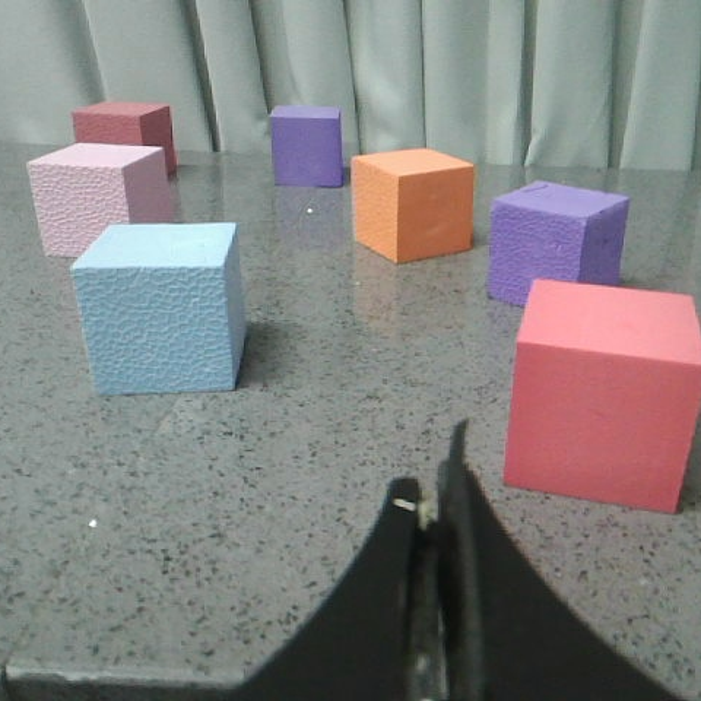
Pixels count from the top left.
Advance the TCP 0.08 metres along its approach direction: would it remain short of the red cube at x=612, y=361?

Yes.

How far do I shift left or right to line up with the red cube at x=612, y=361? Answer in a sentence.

The lateral shift required before the jaws line up with the red cube at x=612, y=361 is 0.058 metres to the right.

